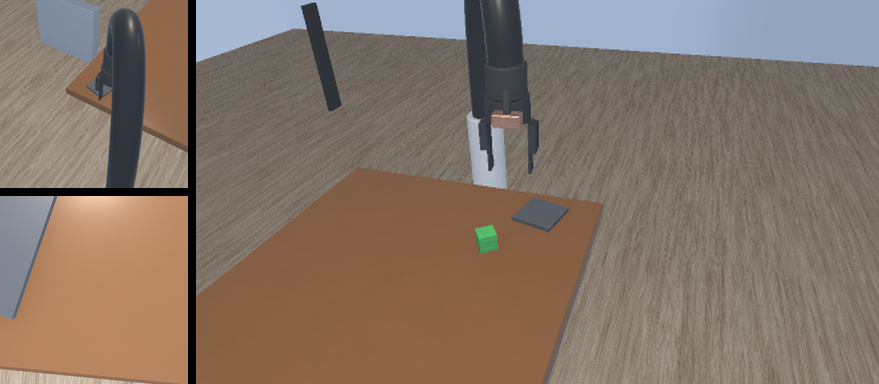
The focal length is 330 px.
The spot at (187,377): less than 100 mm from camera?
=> no
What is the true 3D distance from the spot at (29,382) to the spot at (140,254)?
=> roughly 1038 mm
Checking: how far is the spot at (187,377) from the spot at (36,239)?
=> roughly 93 mm
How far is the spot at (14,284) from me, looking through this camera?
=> roughly 147 mm
